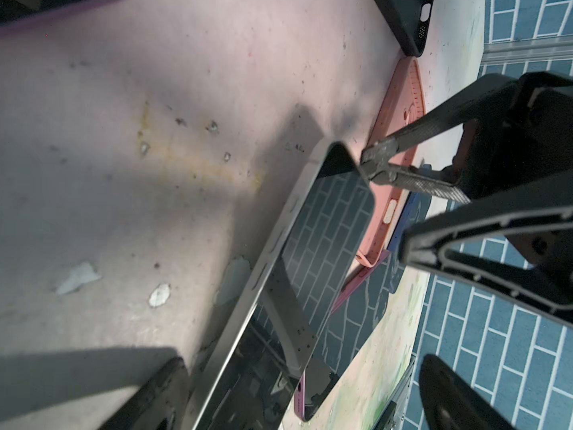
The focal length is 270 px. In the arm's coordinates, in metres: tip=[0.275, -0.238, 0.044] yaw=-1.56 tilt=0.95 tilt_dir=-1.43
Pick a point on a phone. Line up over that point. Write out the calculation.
Phone: pixel (246, 387)
Where the gripper would land: (248, 335)
Gap right in the picture ≈ -0.004 m
Gap up in the picture ≈ -0.023 m
Picture right, in the arm's axes = (cos(yaw), sin(yaw)) = (cos(-1.56), sin(-1.56)) = (0.011, -1.000)
Picture up, in the arm's axes = (-sin(yaw), cos(yaw)) = (1.000, 0.011)
Move = gap right × picture right + gap up × picture up = -0.004 × (0.011, -1.000) + (-0.023) × (1.000, 0.011) = (-0.023, 0.004) m
Goal = tip + move = (0.275, -0.238) + (-0.023, 0.004) = (0.252, -0.234) m
Distance to move = √((-0.023)² + 0.004²) = 0.023 m
Lined up to begin with (within 0.02 m)? 0.023 ≥ 0.02, so no
